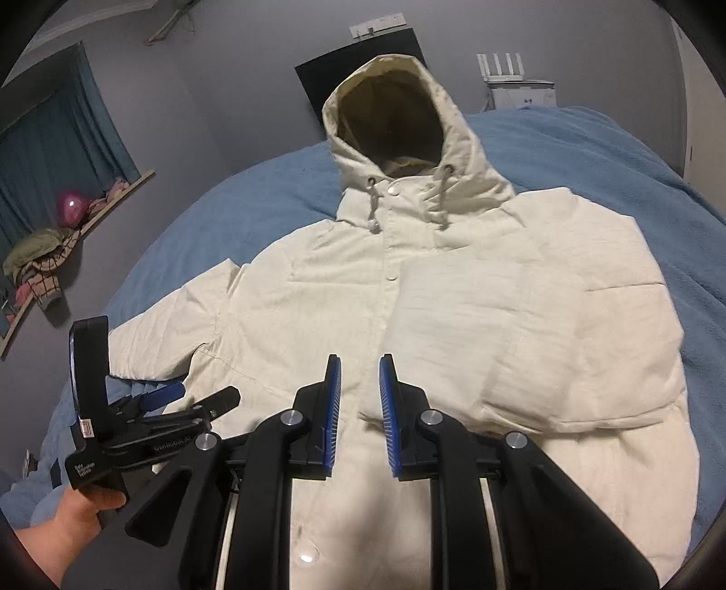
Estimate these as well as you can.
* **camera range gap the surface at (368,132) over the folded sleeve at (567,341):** 304 mm
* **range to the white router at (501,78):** 1010 mm
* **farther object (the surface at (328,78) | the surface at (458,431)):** the surface at (328,78)
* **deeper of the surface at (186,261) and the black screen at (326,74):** the black screen at (326,74)
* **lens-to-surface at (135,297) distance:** 611 mm
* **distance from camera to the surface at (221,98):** 1608 mm
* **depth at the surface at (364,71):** 348 mm
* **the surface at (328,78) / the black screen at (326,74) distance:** 27 mm
